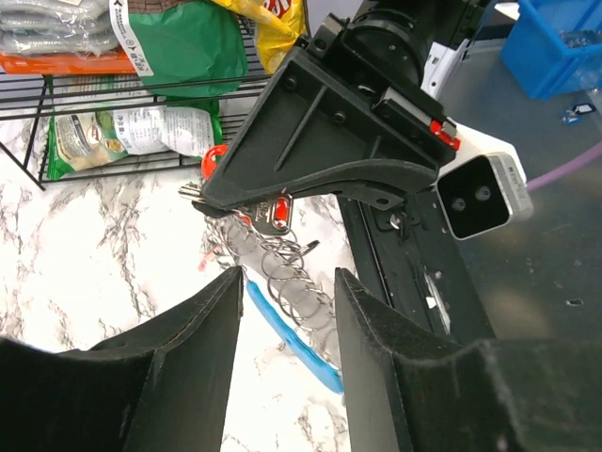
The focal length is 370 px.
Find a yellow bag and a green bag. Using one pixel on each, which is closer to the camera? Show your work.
Yellow bag: pixel (273, 44), depth ~ 46.1 cm
Green bag: pixel (176, 41), depth ~ 40.6 cm
Depths: 40.6 < 46.1
Closer: green bag
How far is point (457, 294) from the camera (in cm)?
51.8
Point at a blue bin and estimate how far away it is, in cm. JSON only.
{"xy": [548, 68], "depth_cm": 63.7}
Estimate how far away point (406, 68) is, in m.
0.206
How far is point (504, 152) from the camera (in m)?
0.205
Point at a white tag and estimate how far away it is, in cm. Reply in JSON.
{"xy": [136, 51], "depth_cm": 41.2}
